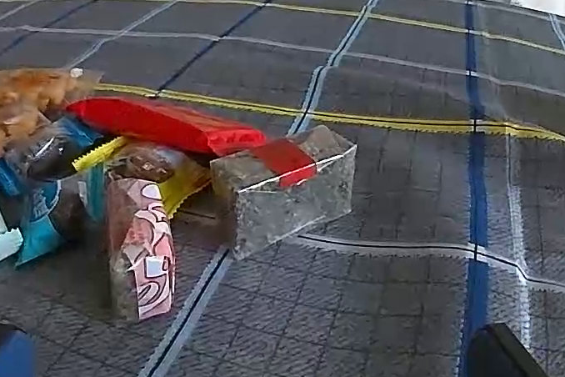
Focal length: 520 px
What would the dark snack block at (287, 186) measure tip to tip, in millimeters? 62 mm
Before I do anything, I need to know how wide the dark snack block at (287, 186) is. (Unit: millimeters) 40 mm
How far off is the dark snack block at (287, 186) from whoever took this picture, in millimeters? 209 mm
